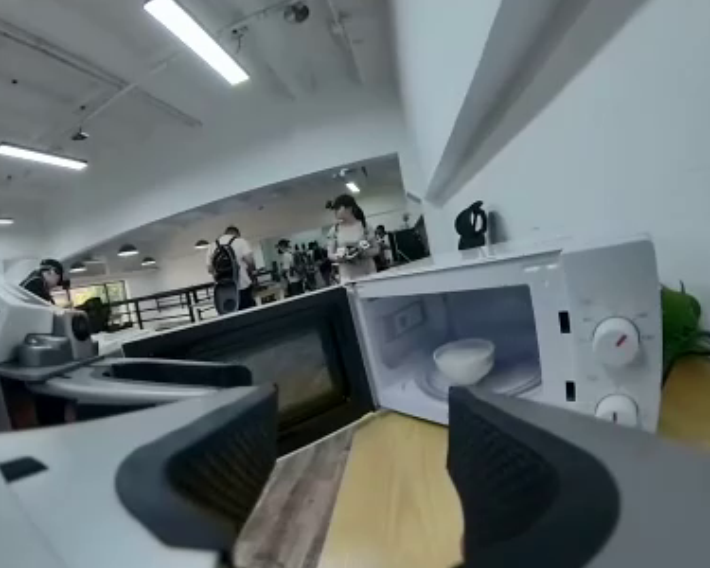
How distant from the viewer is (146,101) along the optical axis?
275.2 cm

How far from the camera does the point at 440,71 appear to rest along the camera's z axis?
1042 mm

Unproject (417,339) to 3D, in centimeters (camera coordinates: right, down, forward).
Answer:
(13.7, 12.5, 62.6)

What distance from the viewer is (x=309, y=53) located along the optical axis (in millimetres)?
2598

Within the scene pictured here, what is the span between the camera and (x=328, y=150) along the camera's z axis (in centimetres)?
352.6

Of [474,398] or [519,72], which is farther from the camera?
[519,72]

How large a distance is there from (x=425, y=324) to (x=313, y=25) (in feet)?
10.06

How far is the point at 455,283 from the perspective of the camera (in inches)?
13.69

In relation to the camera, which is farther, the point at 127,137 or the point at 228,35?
the point at 127,137

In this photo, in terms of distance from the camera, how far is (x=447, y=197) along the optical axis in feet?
8.77

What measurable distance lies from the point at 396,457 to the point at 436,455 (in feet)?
0.20

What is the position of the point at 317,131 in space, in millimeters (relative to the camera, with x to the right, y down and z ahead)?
(-520, -2048, 3497)

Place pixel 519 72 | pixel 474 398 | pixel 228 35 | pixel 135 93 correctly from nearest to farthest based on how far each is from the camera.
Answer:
1. pixel 474 398
2. pixel 519 72
3. pixel 228 35
4. pixel 135 93

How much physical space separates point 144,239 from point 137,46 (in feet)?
13.64

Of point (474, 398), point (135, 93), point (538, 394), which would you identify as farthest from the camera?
point (135, 93)

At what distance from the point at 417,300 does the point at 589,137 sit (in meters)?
0.58

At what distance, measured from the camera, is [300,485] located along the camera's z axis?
38.2 cm

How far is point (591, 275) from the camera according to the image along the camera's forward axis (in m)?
0.20

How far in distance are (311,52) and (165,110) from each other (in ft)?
7.30

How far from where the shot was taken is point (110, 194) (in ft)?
13.50

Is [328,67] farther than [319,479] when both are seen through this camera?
Yes

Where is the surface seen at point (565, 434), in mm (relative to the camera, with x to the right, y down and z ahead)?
(49, 37, 56)

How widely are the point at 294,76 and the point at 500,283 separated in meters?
3.84
